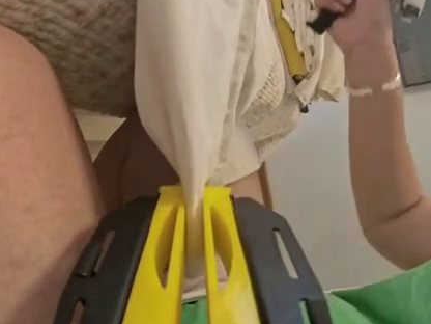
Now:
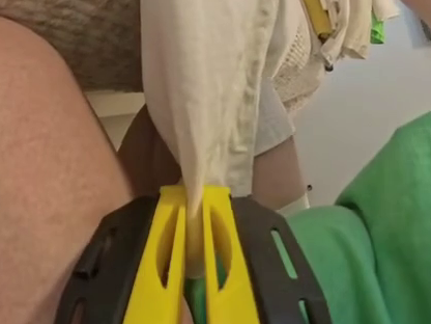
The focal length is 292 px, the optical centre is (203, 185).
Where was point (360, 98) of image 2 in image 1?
[334, 142]
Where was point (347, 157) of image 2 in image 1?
[320, 199]
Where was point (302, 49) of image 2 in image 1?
[276, 88]
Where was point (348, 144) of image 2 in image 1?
[321, 187]
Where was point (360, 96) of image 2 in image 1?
[334, 140]
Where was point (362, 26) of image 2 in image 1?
[335, 69]
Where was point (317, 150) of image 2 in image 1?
[291, 191]
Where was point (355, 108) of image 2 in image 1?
[330, 152]
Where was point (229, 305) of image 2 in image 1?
moved
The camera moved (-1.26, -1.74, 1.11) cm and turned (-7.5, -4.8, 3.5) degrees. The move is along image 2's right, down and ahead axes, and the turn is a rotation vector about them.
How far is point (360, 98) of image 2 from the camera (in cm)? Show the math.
In image 1: (334, 142)
Lens distortion: too large to triangulate
Depth ≈ 199.6 cm
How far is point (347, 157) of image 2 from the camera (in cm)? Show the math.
In image 1: (320, 199)
Lens distortion: too large to triangulate
Depth ≈ 213.4 cm
